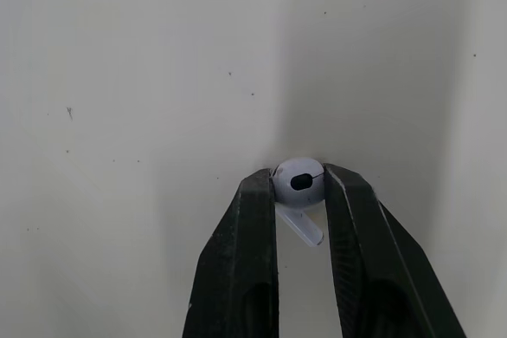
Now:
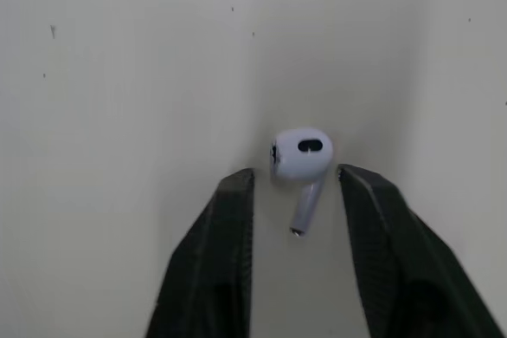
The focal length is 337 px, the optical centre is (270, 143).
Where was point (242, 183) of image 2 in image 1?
on the gripper
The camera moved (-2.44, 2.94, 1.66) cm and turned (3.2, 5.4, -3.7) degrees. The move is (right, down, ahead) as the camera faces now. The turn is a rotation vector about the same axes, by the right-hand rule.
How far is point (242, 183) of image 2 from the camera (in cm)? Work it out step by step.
Match in image 1: it moves with the camera, so can't triangulate
Depth by eye: about 7.9 cm
